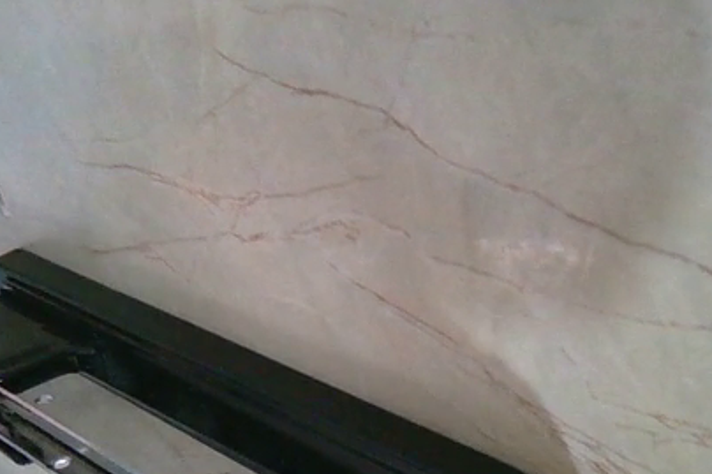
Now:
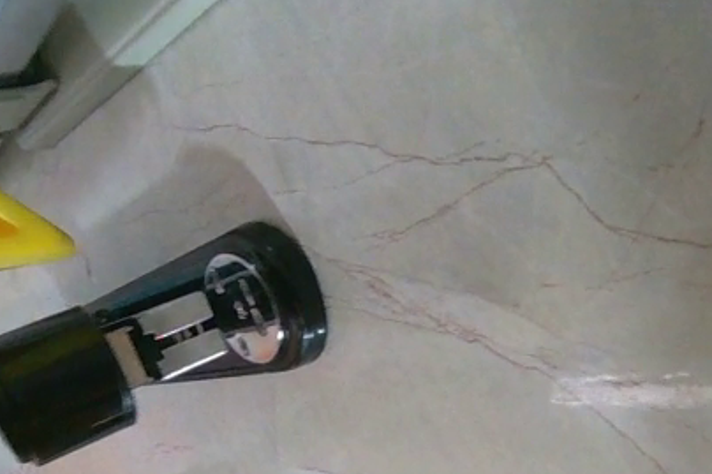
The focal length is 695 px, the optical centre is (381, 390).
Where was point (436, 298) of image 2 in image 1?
out of view
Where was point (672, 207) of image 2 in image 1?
out of view
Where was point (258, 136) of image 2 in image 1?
[432, 152]
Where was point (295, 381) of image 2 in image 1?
out of view
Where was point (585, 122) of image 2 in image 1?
out of view
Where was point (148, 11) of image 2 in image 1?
out of view
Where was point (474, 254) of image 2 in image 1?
out of view
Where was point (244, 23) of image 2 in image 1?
out of view
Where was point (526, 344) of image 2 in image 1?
out of view
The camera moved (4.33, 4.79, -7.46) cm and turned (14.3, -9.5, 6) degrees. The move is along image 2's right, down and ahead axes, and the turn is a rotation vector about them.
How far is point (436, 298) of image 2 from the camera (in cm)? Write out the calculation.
Same point in image 1: out of view, so can't triangulate
Depth ≈ 13.6 cm
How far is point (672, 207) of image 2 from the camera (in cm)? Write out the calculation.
Same point in image 1: out of view, so can't triangulate
Depth ≈ 9.7 cm
